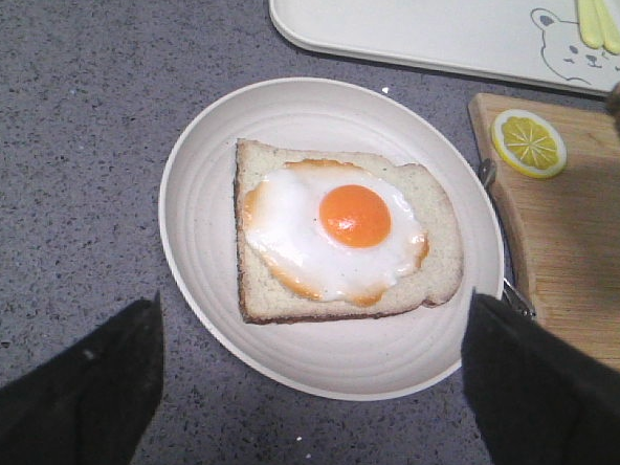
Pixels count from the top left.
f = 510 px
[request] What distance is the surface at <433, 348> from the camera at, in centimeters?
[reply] That's 28.2 centimeters.
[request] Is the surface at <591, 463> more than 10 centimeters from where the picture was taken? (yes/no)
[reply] No
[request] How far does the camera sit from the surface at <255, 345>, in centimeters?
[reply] Somewhere near 25.5 centimeters.
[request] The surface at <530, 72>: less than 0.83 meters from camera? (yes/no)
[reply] Yes
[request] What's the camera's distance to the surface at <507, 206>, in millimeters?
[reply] The depth is 342 millimeters.
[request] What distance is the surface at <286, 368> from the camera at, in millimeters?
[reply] Around 250 millimeters.
